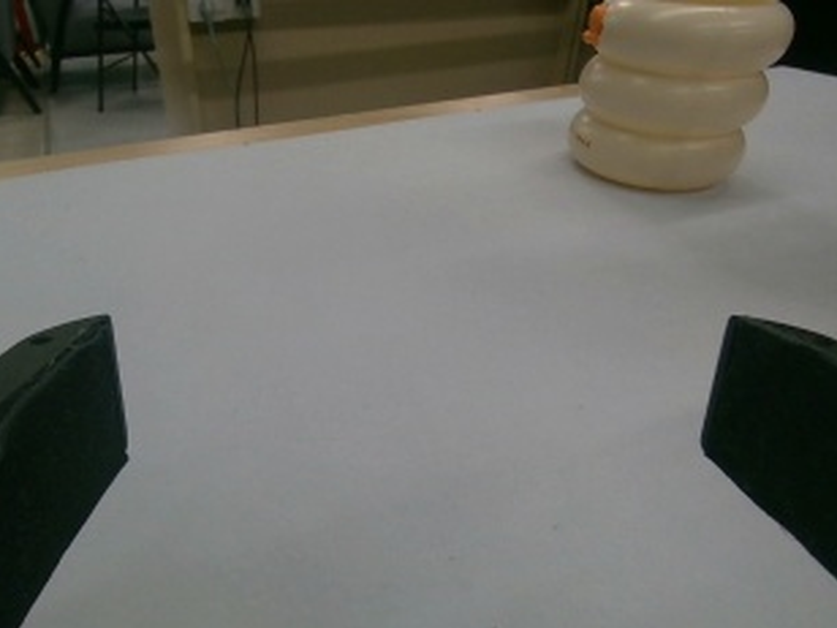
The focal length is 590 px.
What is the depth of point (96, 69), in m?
3.42
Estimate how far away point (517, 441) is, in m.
0.19
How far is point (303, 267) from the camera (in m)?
0.28
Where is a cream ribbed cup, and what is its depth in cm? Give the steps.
Location: (683, 93)
Endpoints: (584, 72), (763, 104)
Apparent span = √((763 − 584)² + (104 − 72)²) = 182 px
Real span ≈ 9.9 cm
Depth = focal length × real span / apparent span = 590 × 9.9 / 182 = 32.1 cm
